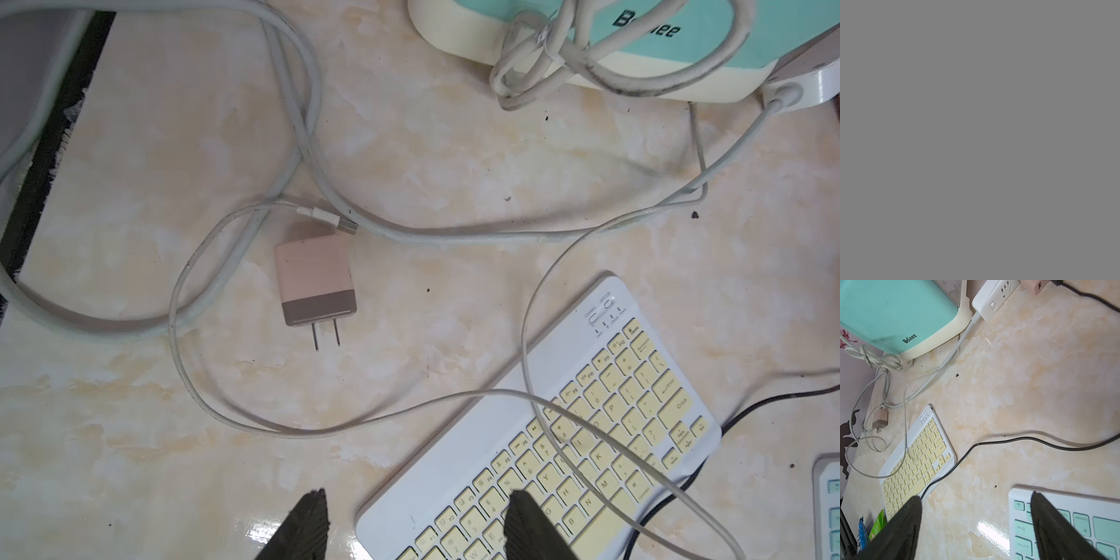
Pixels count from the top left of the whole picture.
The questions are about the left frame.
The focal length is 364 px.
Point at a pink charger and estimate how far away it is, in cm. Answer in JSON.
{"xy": [317, 278], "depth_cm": 20.6}
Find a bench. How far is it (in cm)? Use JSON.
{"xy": [112, 448], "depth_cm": 20.8}
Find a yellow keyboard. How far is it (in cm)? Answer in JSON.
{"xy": [534, 466], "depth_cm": 24.9}
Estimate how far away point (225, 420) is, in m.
0.219
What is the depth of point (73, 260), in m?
0.207
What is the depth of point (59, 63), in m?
0.212
